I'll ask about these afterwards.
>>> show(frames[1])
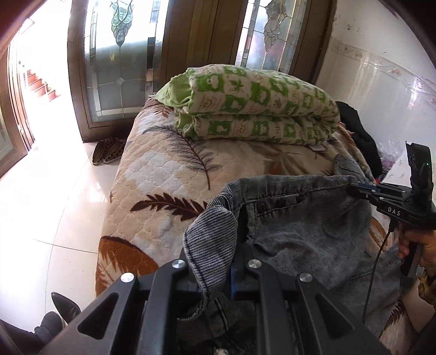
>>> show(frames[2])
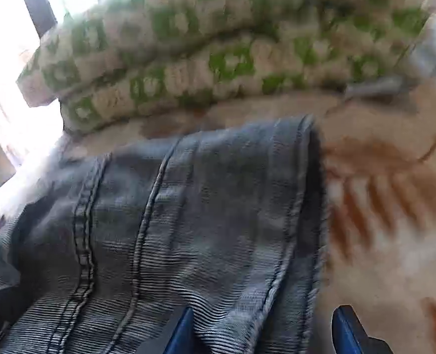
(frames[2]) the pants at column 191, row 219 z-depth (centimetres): 13.0
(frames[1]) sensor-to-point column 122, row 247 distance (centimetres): 17.8
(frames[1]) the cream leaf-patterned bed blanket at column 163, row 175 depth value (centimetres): 25.9
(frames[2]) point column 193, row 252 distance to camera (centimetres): 12.2
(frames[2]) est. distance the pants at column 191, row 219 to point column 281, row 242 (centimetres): 4.0
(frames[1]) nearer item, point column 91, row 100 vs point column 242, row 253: point column 242, row 253
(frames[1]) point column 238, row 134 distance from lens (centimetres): 33.0
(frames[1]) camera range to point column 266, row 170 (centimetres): 30.4
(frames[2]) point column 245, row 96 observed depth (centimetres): 31.5
